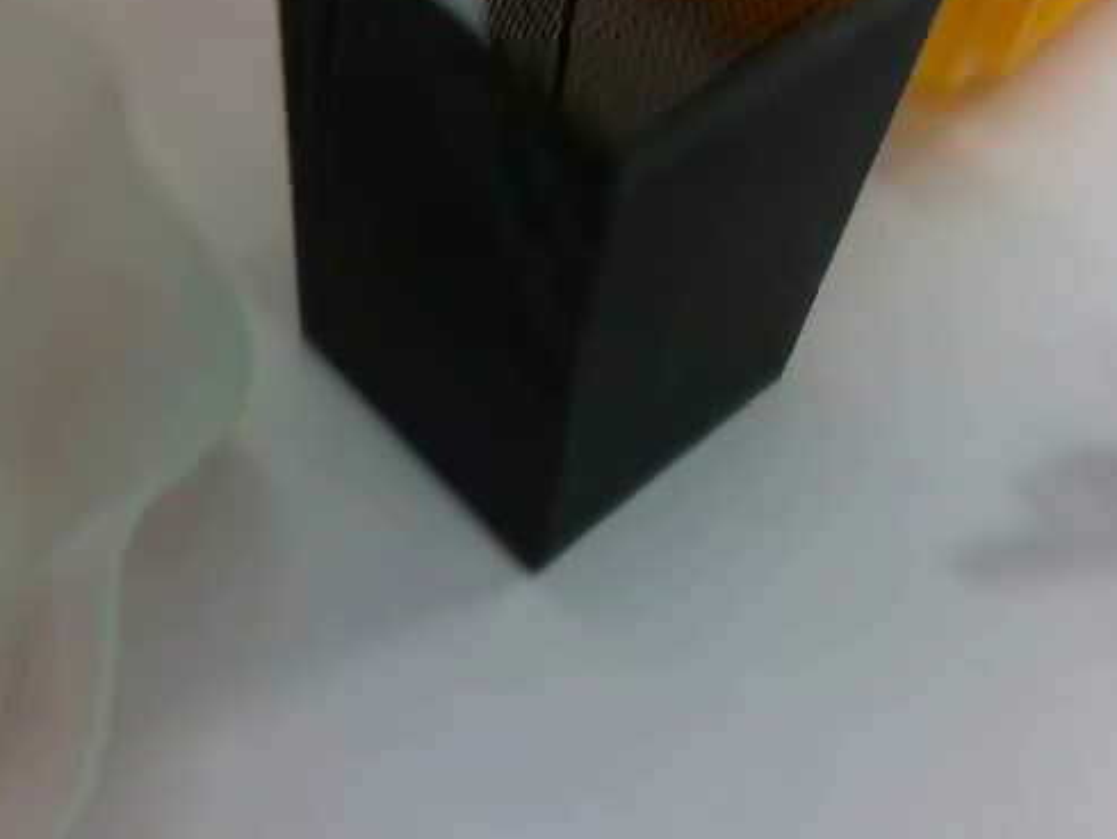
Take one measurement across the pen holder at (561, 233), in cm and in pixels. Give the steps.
Physical size ≈ 9.7 cm
Edge pixels: (292, 194), (858, 194)
Size in the image = 858 - 292 = 566 px
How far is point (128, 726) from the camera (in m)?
0.236
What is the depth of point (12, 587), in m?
0.244
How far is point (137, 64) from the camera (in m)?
0.322
